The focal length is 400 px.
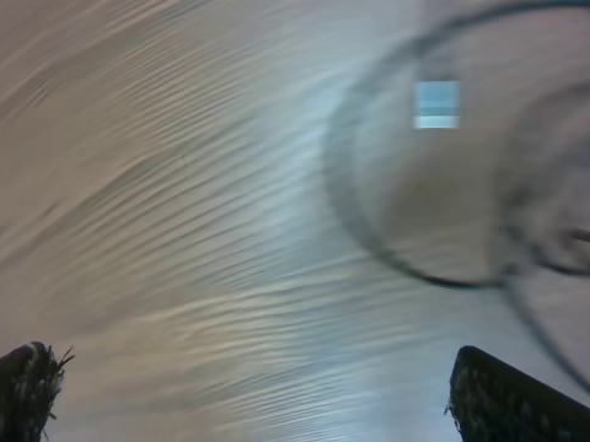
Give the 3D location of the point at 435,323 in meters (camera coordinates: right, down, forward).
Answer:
(0.096, 0.070, 0.283)

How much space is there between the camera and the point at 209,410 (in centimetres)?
33.6

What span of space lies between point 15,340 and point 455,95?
436mm

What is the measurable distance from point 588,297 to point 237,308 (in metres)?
0.232

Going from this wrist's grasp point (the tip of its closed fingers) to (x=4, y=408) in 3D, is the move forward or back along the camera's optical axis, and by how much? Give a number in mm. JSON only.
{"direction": "back", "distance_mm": 24}

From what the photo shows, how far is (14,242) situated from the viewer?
34.4 cm

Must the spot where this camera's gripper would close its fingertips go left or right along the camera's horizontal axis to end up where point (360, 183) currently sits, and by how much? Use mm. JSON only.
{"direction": "right", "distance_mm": 52}

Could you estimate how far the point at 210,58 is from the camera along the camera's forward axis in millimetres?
277

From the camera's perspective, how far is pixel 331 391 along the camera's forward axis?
0.309 m

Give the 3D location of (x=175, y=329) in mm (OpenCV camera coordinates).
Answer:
(-101, 91, 327)

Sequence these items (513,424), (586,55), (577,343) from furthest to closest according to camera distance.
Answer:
(577,343) → (586,55) → (513,424)

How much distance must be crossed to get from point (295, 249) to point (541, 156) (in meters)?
0.164

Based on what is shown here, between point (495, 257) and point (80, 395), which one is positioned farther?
point (80, 395)

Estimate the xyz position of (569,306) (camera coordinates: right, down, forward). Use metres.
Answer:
(0.171, 0.054, 0.264)

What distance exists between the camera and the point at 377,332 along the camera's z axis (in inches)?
11.51

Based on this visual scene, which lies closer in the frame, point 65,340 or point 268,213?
point 268,213

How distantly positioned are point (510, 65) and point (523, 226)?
3.83 inches

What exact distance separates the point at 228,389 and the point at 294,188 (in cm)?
17.8

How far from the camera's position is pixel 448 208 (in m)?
0.267

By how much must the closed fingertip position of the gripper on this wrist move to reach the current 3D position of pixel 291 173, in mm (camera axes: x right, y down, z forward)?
(6, -68, 187)

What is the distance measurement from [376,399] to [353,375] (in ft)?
0.082

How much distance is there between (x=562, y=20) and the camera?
23.5cm

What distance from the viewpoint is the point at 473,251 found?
26.9 cm

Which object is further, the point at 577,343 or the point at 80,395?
the point at 80,395

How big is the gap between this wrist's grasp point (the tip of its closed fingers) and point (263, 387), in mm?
248

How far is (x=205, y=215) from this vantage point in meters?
0.301

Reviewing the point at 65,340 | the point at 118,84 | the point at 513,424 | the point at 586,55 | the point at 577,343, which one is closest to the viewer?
the point at 513,424
